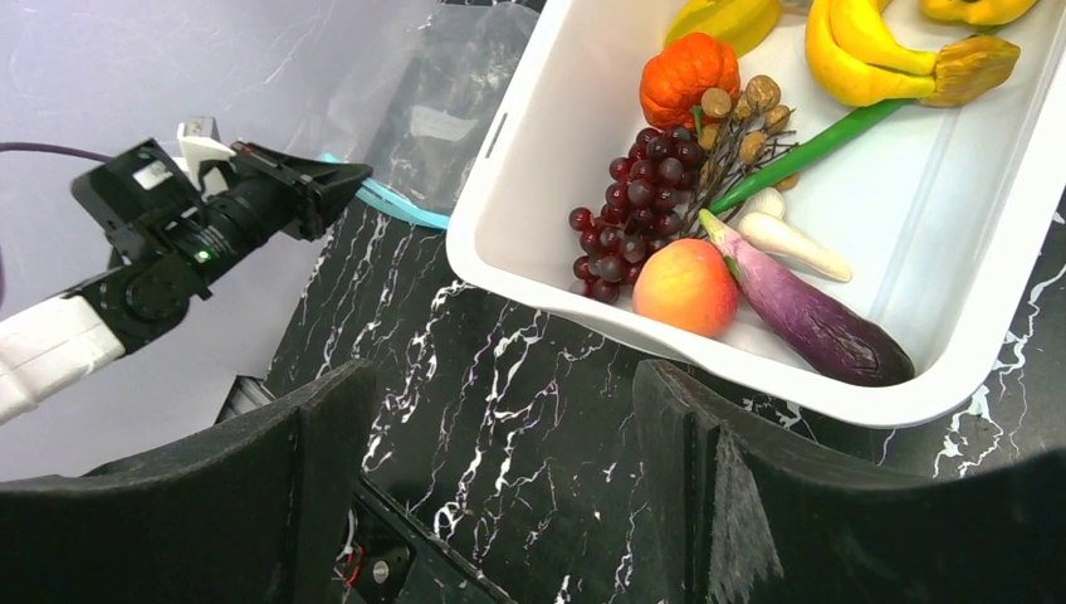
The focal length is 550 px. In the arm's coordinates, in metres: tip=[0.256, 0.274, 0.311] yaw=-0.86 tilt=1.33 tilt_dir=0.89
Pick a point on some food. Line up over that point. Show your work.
Food: pixel (630, 220)
Spot straight below the gripper: (753, 465)
Offset right in the image: about -0.058 m
Offset up in the image: about 0.194 m
Image right, in the arm's axes = (cos(yaw), sin(yaw)) = (cos(-0.86), sin(-0.86)) = (0.652, -0.758)
Image up, in the arm's axes = (-sin(yaw), cos(yaw)) = (0.758, 0.652)
Move = offset right * image right + offset up * image up = -0.058 * (0.652, -0.758) + 0.194 * (0.758, 0.652) = (0.109, 0.170) m
Goal = tip + move = (0.256, 0.274) + (0.109, 0.170) = (0.365, 0.444) m
Distance to move = sqrt(0.109^2 + 0.170^2) = 0.202 m
Lined up before moving (within 0.02 m)? 0.202 >= 0.02, so no
